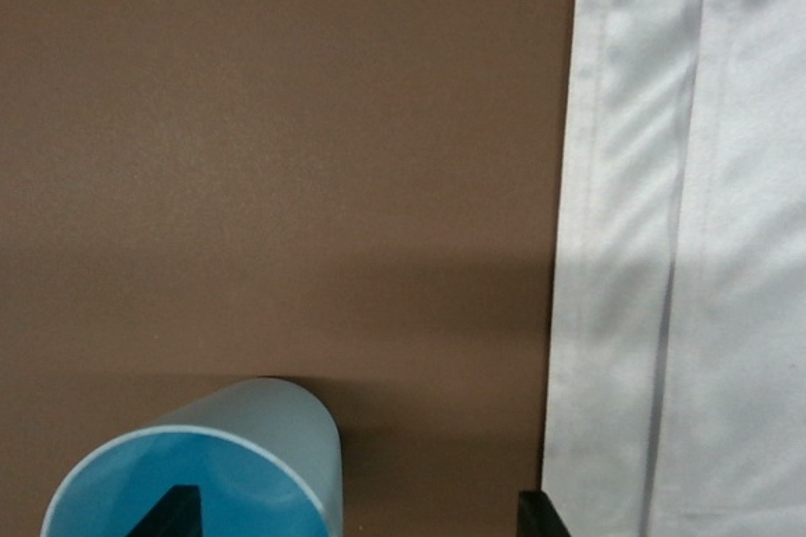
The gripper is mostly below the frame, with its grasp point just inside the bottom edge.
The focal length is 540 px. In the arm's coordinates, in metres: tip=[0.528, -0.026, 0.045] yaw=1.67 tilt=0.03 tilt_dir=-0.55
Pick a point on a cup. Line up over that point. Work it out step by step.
Cup: at (258, 443)
Going straight down, the gripper lands at: (360, 514)
Gap right in the picture ≈ -0.022 m
Gap up in the picture ≈ 0.032 m
Picture right, in the arm's axes = (cos(yaw), sin(yaw)) = (cos(1.67), sin(1.67)) = (-0.099, 0.995)
Picture up, in the arm's axes = (-sin(yaw), cos(yaw)) = (-0.995, -0.099)
Move = gap right × picture right + gap up × picture up = -0.022 × (-0.099, 0.995) + 0.032 × (-0.995, -0.099) = (-0.030, -0.025) m
Goal = tip + move = (0.528, -0.026) + (-0.030, -0.025) = (0.498, -0.051) m
Length of the move = √((-0.030)² + (-0.025)²) = 0.039 m
Lined up to begin with (within 0.02 m)? 0.039 ≥ 0.02, so no
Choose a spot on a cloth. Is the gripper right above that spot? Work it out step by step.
Cloth: at (691, 437)
Going straight down, the gripper lands at: (360, 514)
Gap right in the picture ≈ 0.125 m
Gap up in the picture ≈ 0.005 m
Picture right, in the arm's axes = (cos(yaw), sin(yaw)) = (cos(1.67), sin(1.67)) = (-0.099, 0.995)
Picture up, in the arm's axes = (-sin(yaw), cos(yaw)) = (-0.995, -0.099)
Move = gap right × picture right + gap up × picture up = 0.125 × (-0.099, 0.995) + 0.005 × (-0.995, -0.099) = (-0.017, 0.124) m
Goal = tip + move = (0.528, -0.026) + (-0.017, 0.124) = (0.511, 0.098) m
Length of the move = √((-0.017)² + 0.124²) = 0.125 m
Lined up (within 0.02 m)? 0.125 ≥ 0.02, so no
